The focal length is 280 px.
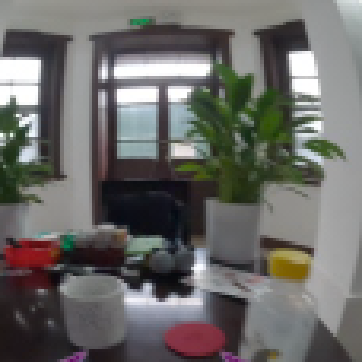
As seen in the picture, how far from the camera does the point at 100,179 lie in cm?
342.9

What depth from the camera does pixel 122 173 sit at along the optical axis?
12.274 ft

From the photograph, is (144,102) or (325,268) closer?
(325,268)

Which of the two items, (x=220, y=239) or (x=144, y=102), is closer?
(x=220, y=239)

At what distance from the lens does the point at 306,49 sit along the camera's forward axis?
285.0 centimetres

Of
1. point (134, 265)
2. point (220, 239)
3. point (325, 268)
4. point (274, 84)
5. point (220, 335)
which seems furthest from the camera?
point (274, 84)

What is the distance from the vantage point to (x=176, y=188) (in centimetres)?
129.9

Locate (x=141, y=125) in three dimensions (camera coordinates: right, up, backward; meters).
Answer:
(-0.515, 0.771, -3.714)

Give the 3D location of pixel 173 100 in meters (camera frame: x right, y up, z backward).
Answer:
(-0.085, 1.123, -3.708)

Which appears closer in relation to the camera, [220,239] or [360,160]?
[220,239]

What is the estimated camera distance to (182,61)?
3681 millimetres

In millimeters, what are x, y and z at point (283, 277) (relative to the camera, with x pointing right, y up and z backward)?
(88, -75, -210)

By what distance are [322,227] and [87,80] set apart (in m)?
3.189

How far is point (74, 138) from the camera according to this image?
11.097 feet

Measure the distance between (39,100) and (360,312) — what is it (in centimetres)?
396.4

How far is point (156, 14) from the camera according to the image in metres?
3.307

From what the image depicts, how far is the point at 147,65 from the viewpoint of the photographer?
3.686 metres

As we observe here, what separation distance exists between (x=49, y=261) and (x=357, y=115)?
131.2cm

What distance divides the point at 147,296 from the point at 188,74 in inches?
143.25

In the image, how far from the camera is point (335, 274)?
4.029 ft

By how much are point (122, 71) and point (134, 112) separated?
669 mm

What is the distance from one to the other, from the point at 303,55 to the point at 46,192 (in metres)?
3.617

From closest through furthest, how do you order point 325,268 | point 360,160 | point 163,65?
point 360,160 < point 325,268 < point 163,65
